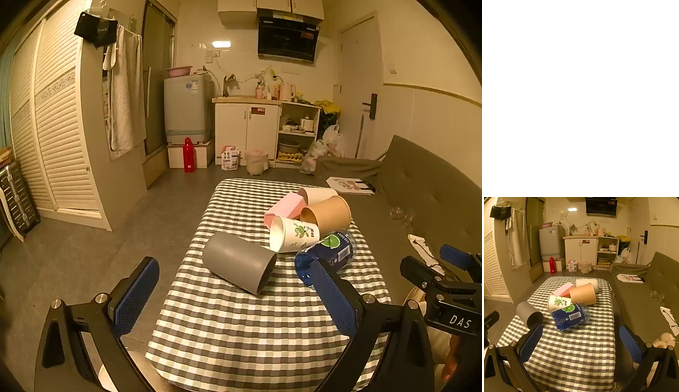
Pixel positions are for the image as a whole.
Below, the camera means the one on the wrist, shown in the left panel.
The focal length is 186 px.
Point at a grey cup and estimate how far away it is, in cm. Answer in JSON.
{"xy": [238, 262], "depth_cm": 24.7}
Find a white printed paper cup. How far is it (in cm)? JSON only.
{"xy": [293, 234], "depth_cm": 30.3}
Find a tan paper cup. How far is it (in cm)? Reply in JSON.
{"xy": [327, 214], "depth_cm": 33.5}
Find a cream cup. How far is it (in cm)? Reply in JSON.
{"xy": [319, 194], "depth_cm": 40.8}
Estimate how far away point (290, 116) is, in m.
1.994
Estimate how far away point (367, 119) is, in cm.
128.7
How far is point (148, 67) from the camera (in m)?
1.241
